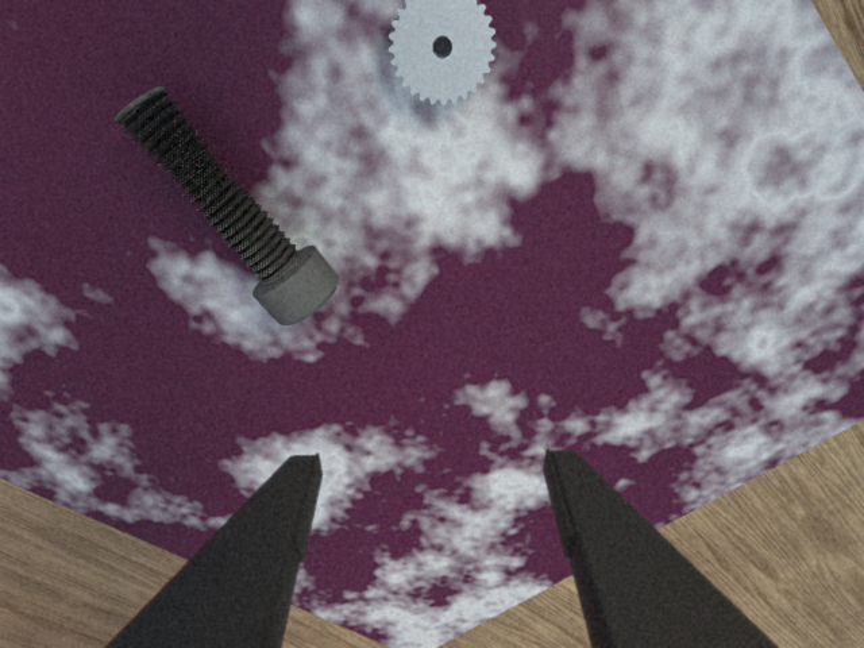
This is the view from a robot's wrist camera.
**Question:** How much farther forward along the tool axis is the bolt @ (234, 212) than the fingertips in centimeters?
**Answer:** 10.1 cm

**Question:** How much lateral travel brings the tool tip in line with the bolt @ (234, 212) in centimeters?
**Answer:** Left 7.0 cm

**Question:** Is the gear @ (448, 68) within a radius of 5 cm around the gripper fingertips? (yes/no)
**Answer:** No

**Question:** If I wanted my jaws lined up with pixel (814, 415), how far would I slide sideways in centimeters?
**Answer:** Right 20.0 cm

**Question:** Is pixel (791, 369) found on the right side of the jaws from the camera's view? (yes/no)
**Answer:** Yes

